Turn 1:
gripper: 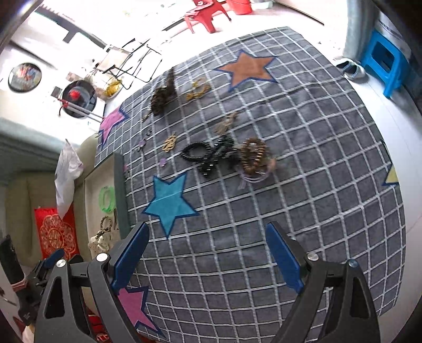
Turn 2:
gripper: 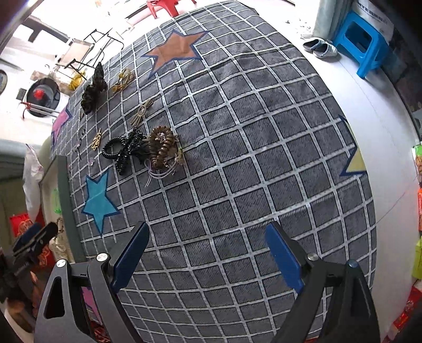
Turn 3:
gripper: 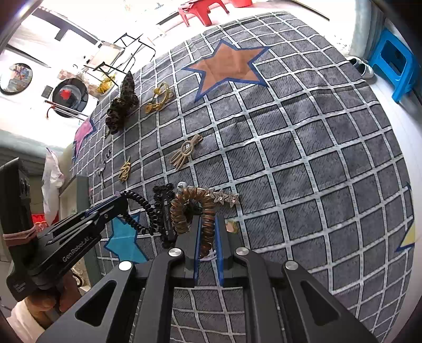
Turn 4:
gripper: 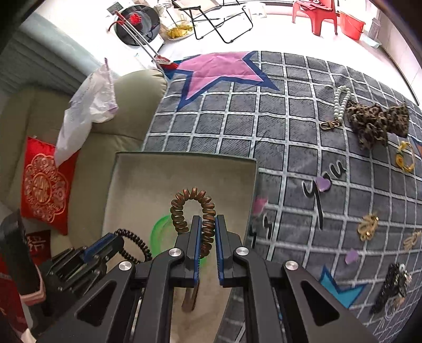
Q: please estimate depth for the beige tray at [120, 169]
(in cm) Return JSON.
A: {"result_cm": 23.6}
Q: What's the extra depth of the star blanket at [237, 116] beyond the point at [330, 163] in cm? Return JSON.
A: {"result_cm": 5.6}
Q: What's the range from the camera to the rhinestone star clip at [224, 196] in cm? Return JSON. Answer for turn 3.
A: {"result_cm": 17.5}
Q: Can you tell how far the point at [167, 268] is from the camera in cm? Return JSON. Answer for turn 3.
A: {"result_cm": 6.4}
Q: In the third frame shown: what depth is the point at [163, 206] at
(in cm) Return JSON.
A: {"result_cm": 19.3}
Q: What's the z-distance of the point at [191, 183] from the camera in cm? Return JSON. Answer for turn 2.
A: {"result_cm": 21.2}
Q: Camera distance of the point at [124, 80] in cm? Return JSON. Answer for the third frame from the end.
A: {"result_cm": 27.3}
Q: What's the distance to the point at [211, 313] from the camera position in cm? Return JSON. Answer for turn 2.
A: {"result_cm": 19.1}
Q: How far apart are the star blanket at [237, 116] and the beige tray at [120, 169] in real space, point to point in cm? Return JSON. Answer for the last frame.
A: {"result_cm": 19.7}
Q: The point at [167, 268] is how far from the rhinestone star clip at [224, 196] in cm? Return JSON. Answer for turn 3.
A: {"result_cm": 11.9}
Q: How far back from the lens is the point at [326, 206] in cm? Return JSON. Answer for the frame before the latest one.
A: {"result_cm": 13.2}
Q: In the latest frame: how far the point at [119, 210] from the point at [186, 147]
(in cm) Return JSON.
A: {"result_cm": 15.1}
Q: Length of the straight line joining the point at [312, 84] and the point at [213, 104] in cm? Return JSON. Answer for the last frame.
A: {"result_cm": 16.4}
